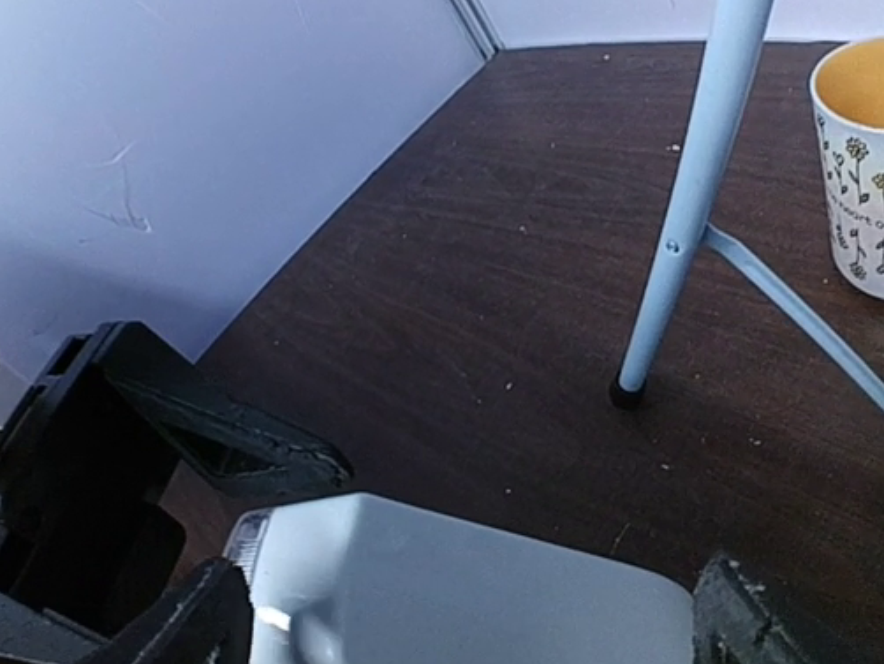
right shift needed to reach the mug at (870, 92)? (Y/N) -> Y
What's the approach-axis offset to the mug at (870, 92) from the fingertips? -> ~8.3 in
